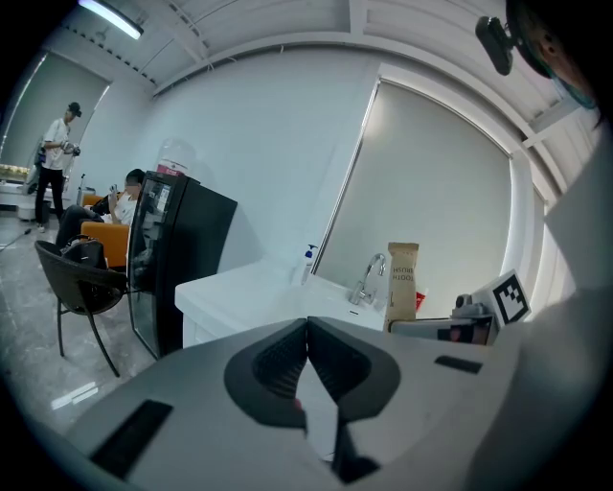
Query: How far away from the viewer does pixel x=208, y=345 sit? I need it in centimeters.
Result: 5.8
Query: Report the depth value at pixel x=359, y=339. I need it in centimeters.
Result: 6.6
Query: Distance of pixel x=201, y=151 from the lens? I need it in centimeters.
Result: 83.6
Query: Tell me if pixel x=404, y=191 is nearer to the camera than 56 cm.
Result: no
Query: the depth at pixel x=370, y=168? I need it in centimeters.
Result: 83.0
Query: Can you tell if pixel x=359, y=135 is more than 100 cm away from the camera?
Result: no
